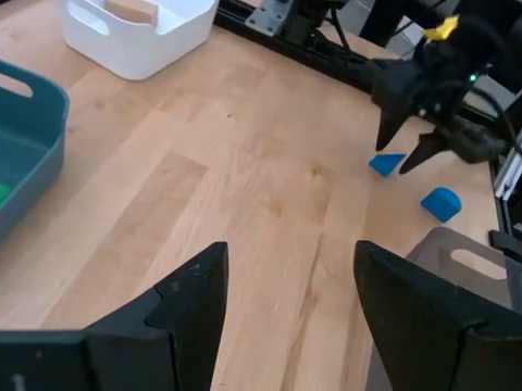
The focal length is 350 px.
<question>Which way must the camera pan, right or left, for the white bin at (x=134, y=48) to leave the frame without ever passing the middle?</question>
<answer>Right</answer>
<question>If the goal is to get the blue block at (x=440, y=202) nearer the photo's vertical midline, should I tap its left or right side?</question>
<answer>Right</answer>
